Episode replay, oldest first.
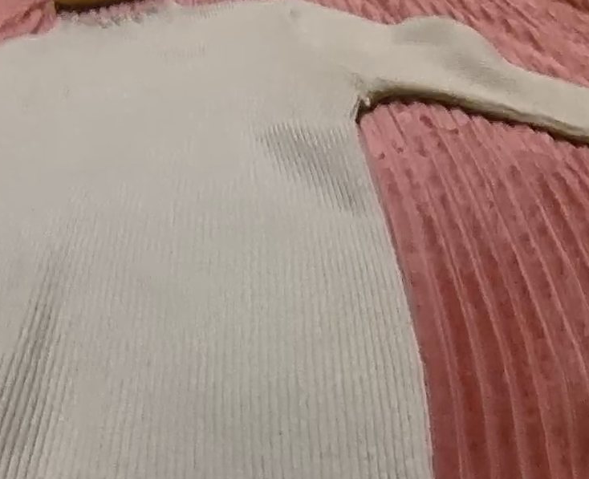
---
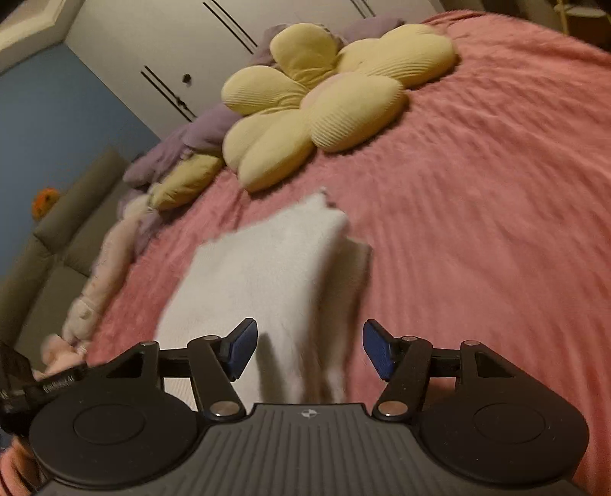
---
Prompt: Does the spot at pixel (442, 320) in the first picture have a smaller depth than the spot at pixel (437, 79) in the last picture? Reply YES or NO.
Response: YES

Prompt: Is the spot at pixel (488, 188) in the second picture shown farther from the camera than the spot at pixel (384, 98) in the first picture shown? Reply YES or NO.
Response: NO

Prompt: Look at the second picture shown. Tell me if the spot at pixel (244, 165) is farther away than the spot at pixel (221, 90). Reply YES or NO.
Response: NO

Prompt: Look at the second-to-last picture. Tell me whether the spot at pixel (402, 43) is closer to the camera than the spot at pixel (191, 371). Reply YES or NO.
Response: NO

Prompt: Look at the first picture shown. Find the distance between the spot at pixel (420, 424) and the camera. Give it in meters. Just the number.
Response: 0.201

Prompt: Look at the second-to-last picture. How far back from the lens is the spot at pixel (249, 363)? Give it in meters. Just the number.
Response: 0.227

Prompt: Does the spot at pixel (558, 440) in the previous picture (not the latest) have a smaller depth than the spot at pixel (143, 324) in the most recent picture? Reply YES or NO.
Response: YES

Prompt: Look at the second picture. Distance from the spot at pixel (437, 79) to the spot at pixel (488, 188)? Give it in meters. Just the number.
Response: 0.247

